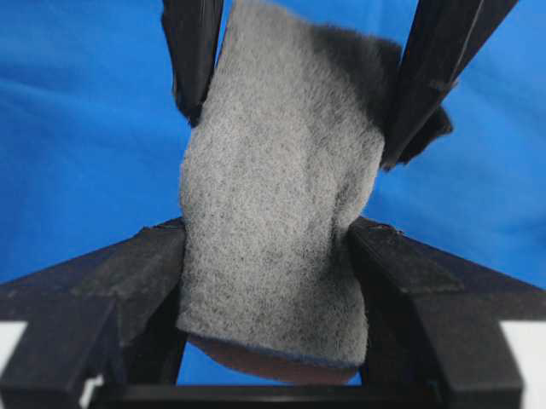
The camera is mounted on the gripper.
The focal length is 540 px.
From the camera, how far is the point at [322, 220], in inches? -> About 5.2 inches from the camera.
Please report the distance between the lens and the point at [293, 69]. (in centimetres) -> The camera is 14.0 centimetres from the point at [293, 69].
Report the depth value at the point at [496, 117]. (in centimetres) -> That's 40.7 centimetres.
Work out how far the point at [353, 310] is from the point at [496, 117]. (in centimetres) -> Estimated: 32.9 centimetres.
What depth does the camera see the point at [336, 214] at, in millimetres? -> Depth: 134 millimetres.
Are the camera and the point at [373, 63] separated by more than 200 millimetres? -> no
